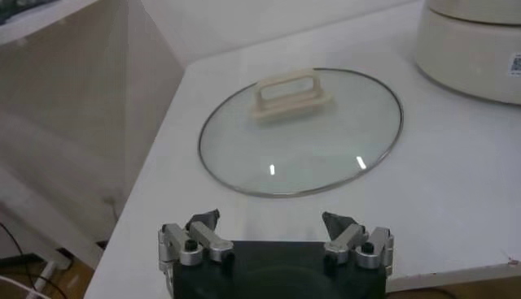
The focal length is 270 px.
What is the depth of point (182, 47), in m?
0.67
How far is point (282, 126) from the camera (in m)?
0.38
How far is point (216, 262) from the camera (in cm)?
14.3
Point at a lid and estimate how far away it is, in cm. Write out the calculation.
Location: (304, 130)
Endpoints: (200, 157), (401, 108)
Apparent size = √((401 - 200)² + (157 - 108)²) = 207 px
Physical size ≈ 27.1 cm
Distance = focal length × physical size / apparent size = 270 × 27.1 / 207 = 35.3 cm
